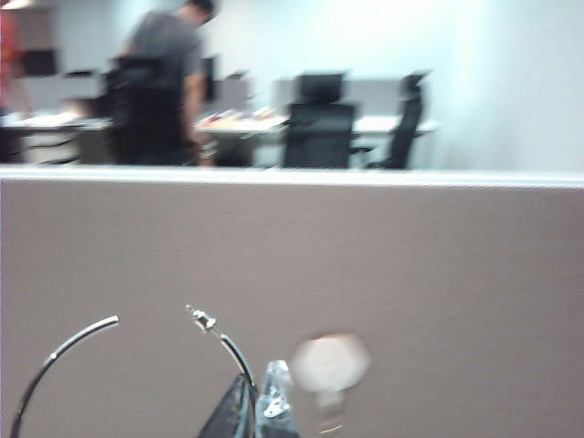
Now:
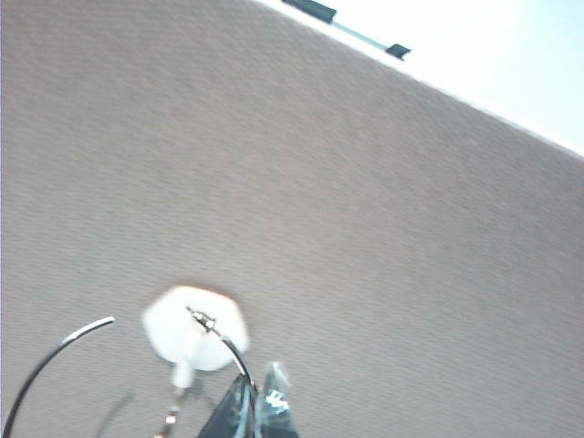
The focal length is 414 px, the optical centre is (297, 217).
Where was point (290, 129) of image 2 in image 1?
[350, 231]
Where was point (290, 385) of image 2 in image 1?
[409, 377]
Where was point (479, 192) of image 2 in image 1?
[463, 225]
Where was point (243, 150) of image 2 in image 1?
[330, 250]
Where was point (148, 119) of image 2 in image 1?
[280, 254]
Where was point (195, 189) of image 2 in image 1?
[313, 279]
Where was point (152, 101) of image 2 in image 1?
[280, 244]
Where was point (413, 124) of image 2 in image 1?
[411, 206]
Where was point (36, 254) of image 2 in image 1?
[241, 344]
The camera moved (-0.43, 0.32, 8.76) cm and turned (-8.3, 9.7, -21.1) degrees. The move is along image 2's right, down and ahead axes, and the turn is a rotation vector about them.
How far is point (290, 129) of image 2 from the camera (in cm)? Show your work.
Match in image 1: (350, 231)
Lens distortion: small
Without the rotation = (350, 231) rotated by (8.3, -9.7, 21.1) degrees = (284, 177)
Disparity in y = 177 - 129 = 48 px
Pixels from centre = 177 - 217 = -40 px
Depth = (focal length · move down - pixels from centre · move ahead) / disparity = (414 · 0.32 - (-40) · 8.76) / 48 = (132.48 - (-350.4)) / 48 = 482.88 / 48 = 10.1 cm
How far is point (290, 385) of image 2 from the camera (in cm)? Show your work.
Match in image 1: (409, 377)
Lens distortion: small
Without the rotation = (409, 377) rotated by (8.3, -9.7, 21.1) degrees = (285, 325)
Disparity in y = 325 - 385 = -60 px
Pixels from centre = 325 - 217 = 108 px
Depth = (focal length · move down - pixels from centre · move ahead) / disparity = (414 · 0.32 - 108 · 8.76) / (-60) = (132.48 - 946.08) / (-60) = -813.6 / (-60) = 13.6 cm
